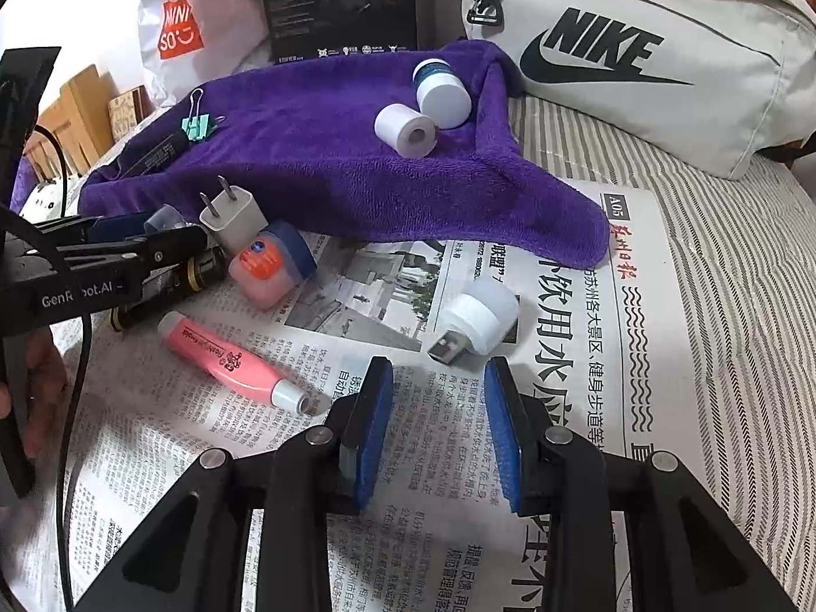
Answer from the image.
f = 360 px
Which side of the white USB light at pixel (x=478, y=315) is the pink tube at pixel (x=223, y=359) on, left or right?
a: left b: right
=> a
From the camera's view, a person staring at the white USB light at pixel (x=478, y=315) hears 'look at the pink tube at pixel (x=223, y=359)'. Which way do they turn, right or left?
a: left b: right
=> a
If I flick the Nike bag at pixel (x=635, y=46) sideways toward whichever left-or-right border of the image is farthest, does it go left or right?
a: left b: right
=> a
